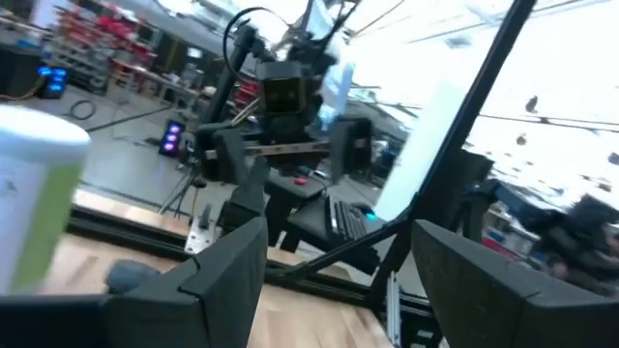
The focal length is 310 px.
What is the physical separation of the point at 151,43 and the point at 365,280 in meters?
4.02

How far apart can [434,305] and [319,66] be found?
0.36 m

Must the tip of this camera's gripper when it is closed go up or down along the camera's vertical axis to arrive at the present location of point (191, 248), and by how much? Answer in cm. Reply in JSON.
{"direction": "down", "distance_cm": 10.9}

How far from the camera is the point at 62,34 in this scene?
3.38m

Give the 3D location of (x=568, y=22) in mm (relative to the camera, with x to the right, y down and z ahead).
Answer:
(2672, -1615, 3239)

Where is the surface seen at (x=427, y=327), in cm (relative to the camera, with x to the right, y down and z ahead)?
(26.7, 34.6, 71.8)

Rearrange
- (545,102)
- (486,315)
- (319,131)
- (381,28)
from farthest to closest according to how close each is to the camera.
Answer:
1. (381,28)
2. (545,102)
3. (319,131)
4. (486,315)

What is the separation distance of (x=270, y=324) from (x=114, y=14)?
167.94 inches

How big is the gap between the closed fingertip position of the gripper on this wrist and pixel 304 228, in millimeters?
717

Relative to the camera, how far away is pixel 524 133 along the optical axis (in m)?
3.42

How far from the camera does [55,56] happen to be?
11.142ft

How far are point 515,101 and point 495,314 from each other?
4275 mm

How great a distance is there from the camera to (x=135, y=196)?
91.40 inches

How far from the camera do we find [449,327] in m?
0.08

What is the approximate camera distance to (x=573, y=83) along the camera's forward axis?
3216 mm

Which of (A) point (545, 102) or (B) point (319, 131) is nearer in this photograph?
(B) point (319, 131)

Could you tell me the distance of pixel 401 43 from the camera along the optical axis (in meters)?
4.23

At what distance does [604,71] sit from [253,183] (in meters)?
3.97

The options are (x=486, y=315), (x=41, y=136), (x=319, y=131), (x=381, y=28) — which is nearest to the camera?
(x=486, y=315)

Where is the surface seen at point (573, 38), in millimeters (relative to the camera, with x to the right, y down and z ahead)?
(2697, -1439, 3207)

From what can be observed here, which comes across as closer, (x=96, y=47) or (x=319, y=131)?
(x=319, y=131)

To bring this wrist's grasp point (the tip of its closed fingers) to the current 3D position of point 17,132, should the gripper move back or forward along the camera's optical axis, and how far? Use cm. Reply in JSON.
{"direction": "forward", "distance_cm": 12.3}

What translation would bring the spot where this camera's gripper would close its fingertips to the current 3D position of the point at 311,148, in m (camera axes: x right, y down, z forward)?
(-0.010, -0.051, 0.241)

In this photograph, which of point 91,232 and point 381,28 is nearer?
point 91,232

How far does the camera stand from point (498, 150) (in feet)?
11.72

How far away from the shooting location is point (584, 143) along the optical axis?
10.158ft

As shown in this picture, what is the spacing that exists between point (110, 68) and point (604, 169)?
536.0 cm
